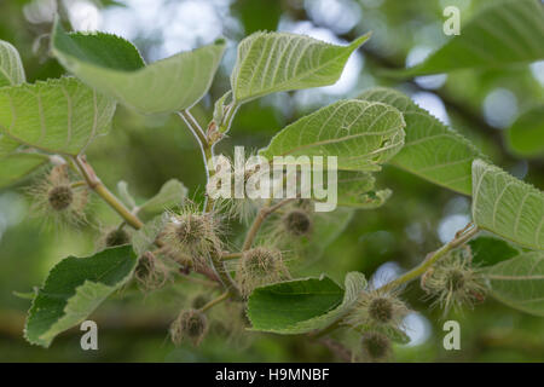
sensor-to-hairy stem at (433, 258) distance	34 cm
